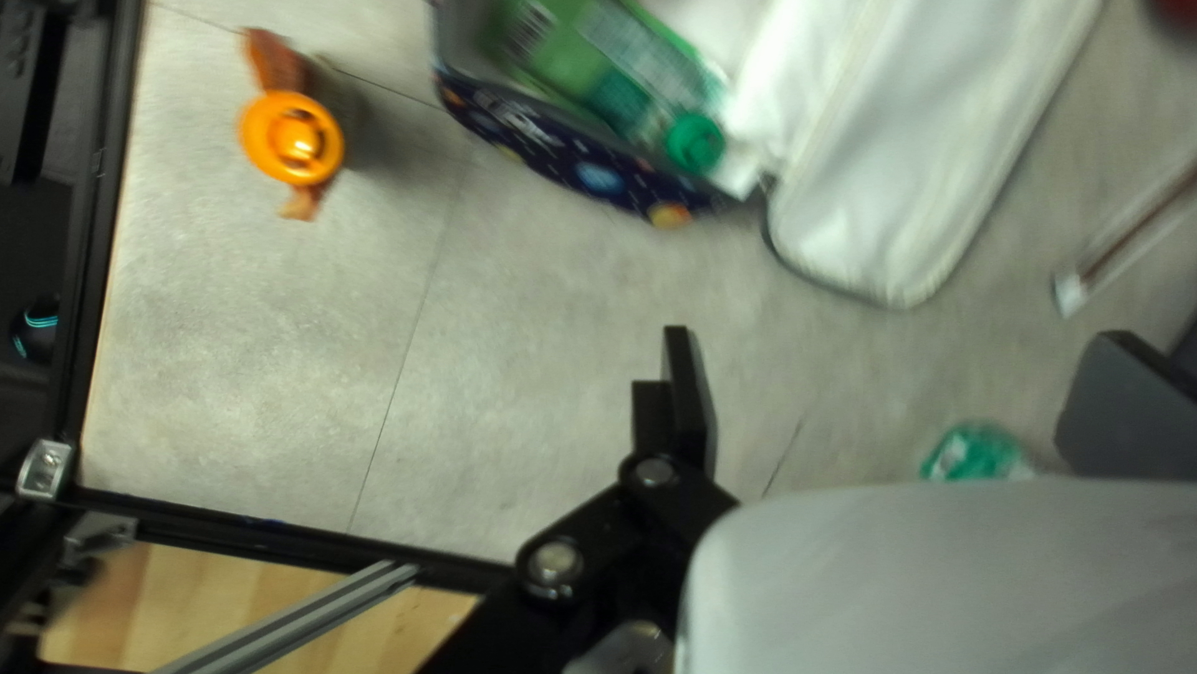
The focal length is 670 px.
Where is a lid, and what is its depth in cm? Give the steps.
Pixel: (293, 139)
Edge pixels: (277, 179), (307, 97)
Size in pixels = √((307 − 277)² + (179 − 97)²) = 87 px
Real size ≈ 3.1 cm
Depth = focal length × real size / size in pixels = 670 × 3.1 / 87 = 23.9 cm
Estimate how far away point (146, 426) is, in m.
0.429
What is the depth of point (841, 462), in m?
0.556
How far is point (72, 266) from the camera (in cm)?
38.5
